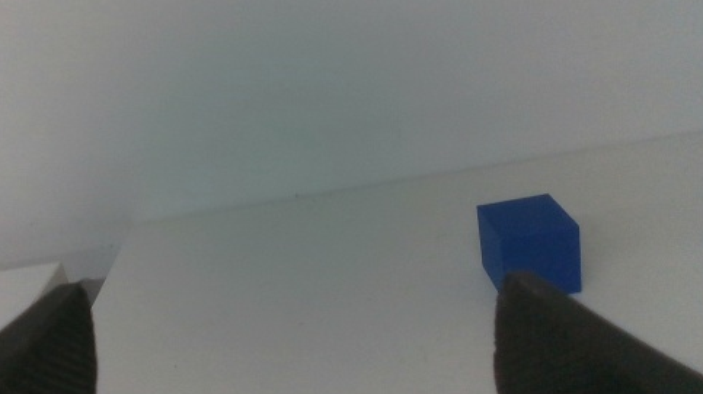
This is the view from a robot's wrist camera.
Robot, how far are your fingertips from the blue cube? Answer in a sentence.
The fingertips are 34.7 centimetres from the blue cube.
